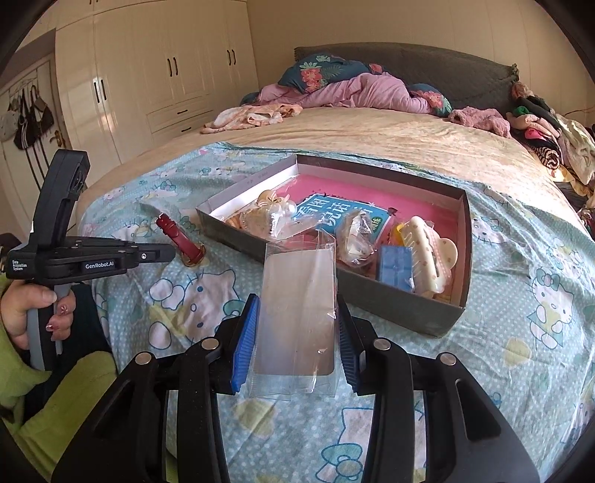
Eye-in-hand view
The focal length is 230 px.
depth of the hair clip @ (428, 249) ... 17.0 cm.
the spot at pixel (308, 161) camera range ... 39.4 cm.
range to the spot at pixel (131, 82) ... 124.5 cm.
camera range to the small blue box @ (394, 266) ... 17.1 cm.
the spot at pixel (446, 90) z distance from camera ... 120.1 cm.
